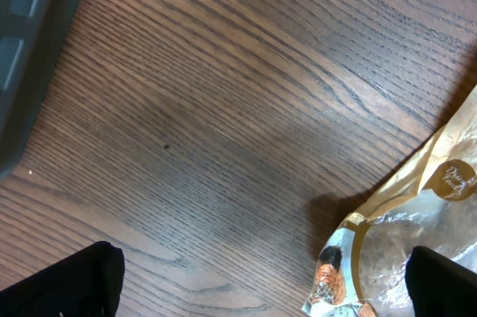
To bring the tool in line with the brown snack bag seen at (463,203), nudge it right.
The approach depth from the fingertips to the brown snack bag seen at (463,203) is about 6 centimeters.
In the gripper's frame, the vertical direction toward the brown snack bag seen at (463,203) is down.
